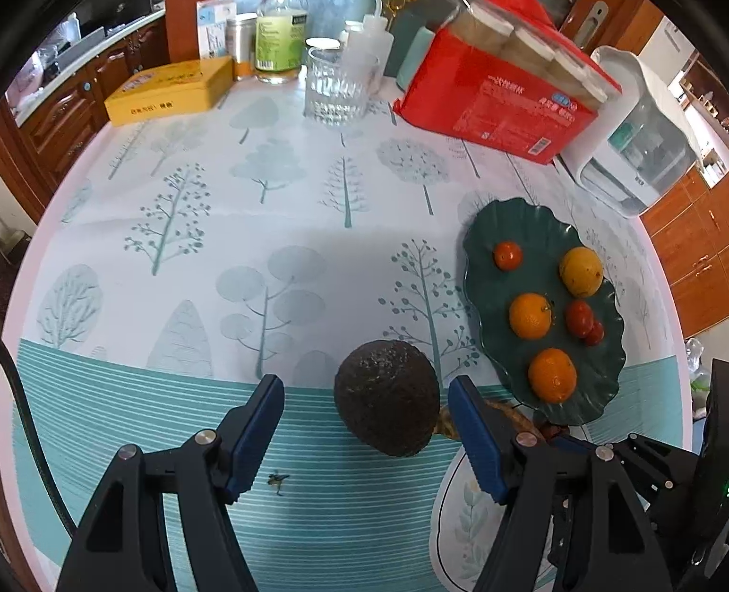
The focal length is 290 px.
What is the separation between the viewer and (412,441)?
0.142m

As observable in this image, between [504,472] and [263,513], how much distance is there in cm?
16.0

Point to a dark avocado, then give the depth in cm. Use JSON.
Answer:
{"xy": [387, 398], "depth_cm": 13.6}

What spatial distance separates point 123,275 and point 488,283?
31.7 centimetres

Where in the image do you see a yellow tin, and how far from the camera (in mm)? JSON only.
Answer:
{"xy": [170, 92], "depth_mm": 241}

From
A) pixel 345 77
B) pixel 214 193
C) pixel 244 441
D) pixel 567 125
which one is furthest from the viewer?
pixel 567 125

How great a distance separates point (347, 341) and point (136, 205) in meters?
0.243

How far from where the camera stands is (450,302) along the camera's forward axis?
0.236 meters

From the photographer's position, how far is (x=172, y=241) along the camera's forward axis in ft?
0.668

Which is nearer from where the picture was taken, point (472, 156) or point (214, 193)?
point (214, 193)

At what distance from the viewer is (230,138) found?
10.51 inches

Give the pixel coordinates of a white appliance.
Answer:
(638, 141)

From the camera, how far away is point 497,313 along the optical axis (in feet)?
0.754

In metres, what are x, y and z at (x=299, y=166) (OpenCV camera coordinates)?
(-0.065, -0.130, 0.265)

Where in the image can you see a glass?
[338,87]

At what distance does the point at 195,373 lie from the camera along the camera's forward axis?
17.0 centimetres

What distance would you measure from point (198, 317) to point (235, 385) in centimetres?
5.7

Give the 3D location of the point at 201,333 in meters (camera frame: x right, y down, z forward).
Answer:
(-0.116, 0.026, 0.181)

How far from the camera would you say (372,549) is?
0.470 feet

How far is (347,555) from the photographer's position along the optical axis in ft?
0.453

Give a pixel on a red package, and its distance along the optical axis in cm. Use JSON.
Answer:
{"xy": [496, 104], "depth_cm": 28.1}

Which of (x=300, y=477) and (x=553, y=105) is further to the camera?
(x=553, y=105)
